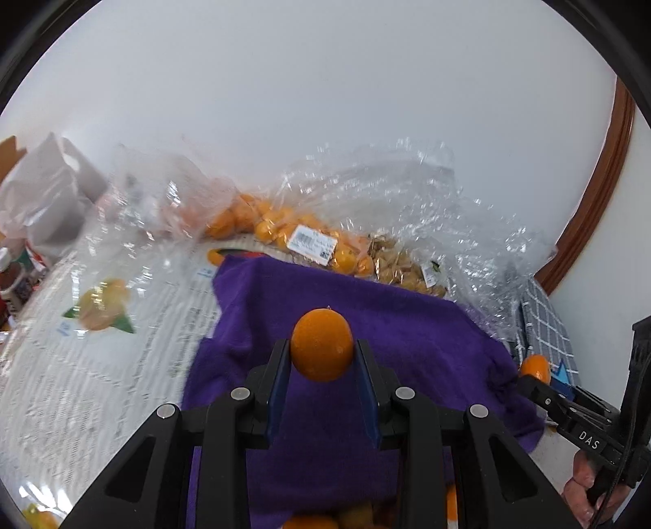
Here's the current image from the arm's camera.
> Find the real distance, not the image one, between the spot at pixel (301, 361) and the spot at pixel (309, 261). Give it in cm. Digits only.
21.4
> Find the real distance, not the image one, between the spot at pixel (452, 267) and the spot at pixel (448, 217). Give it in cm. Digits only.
7.6
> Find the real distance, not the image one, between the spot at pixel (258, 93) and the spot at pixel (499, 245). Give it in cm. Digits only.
38.8
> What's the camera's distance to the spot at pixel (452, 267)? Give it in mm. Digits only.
322
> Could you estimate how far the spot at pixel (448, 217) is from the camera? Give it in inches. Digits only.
13.0
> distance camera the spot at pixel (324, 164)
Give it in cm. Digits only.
33.3
